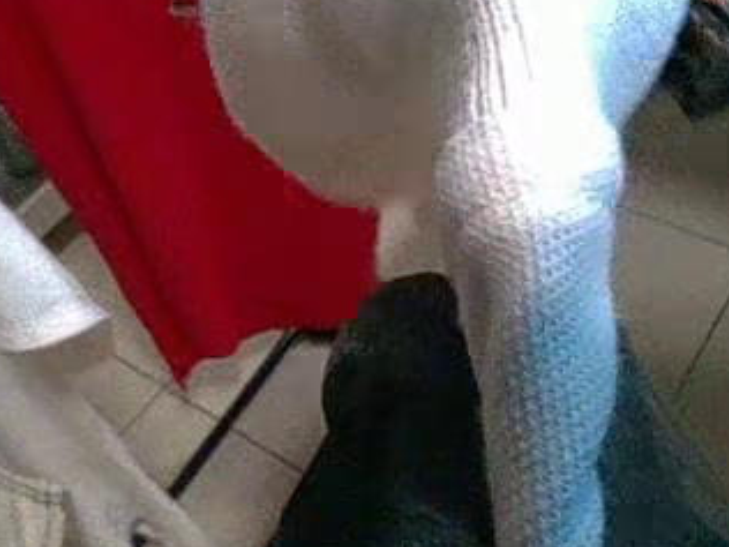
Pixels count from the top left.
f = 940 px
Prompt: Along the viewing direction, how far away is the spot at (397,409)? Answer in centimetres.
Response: 6.8 cm

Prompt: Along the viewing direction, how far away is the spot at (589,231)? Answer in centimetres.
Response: 6.0 cm

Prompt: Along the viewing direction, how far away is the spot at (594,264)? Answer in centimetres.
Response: 6.1 cm

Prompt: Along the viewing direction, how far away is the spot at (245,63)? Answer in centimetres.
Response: 10.8 cm

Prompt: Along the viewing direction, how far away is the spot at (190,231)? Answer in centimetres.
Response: 83.7 cm

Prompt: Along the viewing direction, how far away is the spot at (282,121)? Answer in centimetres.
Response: 11.1 cm

